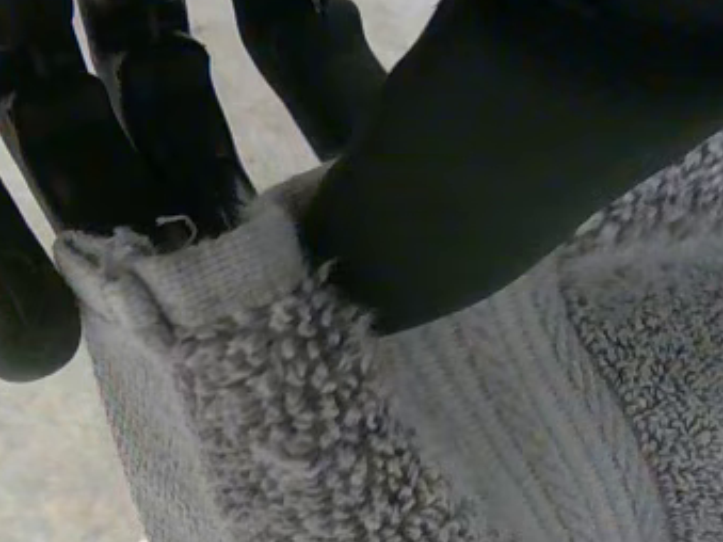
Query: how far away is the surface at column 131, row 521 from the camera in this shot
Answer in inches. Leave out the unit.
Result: 26.4
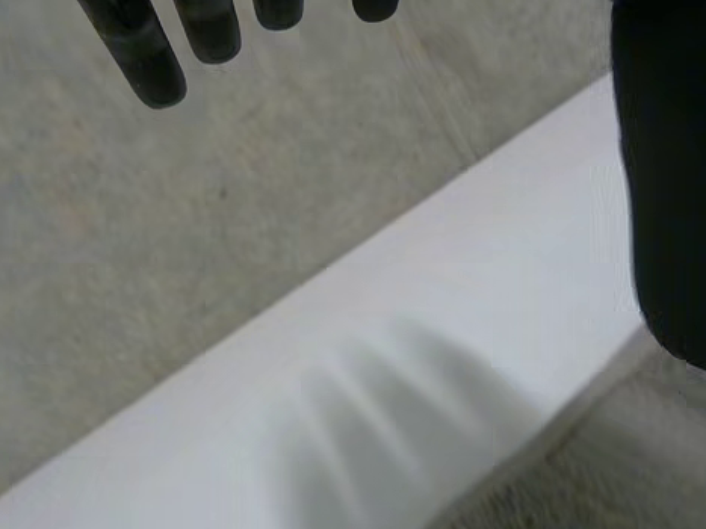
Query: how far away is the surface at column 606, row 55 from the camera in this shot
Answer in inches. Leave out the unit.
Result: 22.6
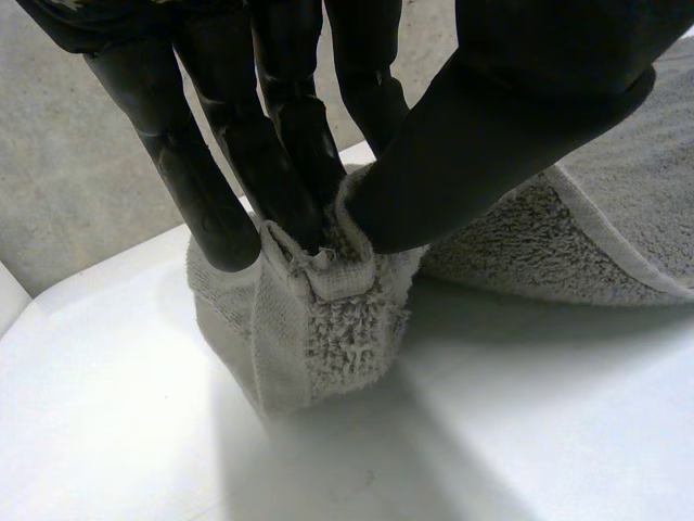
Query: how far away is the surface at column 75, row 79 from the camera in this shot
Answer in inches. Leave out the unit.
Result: 21.6
